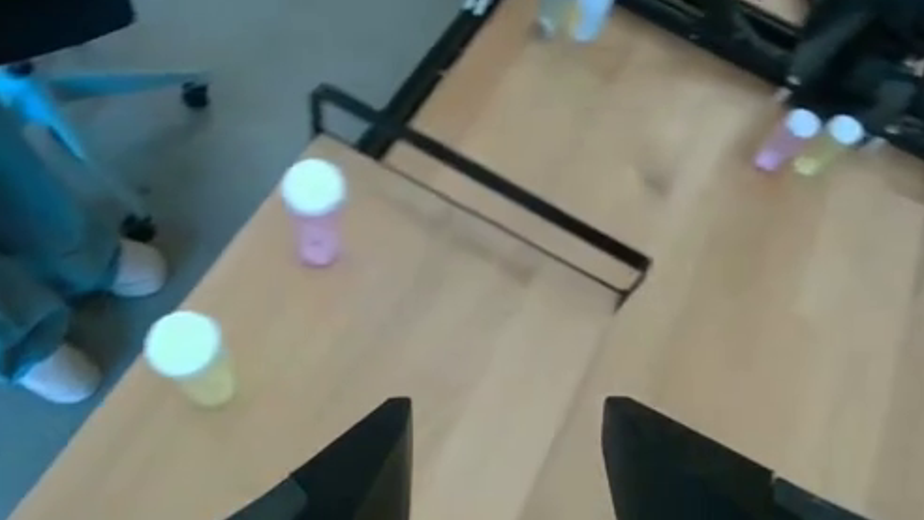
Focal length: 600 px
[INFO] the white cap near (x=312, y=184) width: 27 millimeters
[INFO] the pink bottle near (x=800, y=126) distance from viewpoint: 535 millimeters
